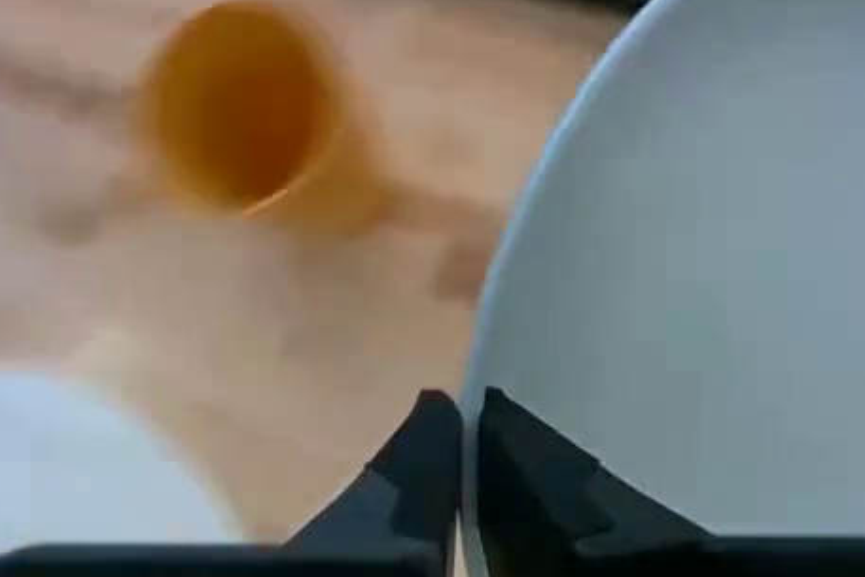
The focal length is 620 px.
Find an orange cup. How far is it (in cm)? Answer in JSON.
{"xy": [254, 144], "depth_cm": 26.7}
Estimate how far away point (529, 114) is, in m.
0.290
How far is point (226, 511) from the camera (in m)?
0.309
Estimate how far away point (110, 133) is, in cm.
34.3
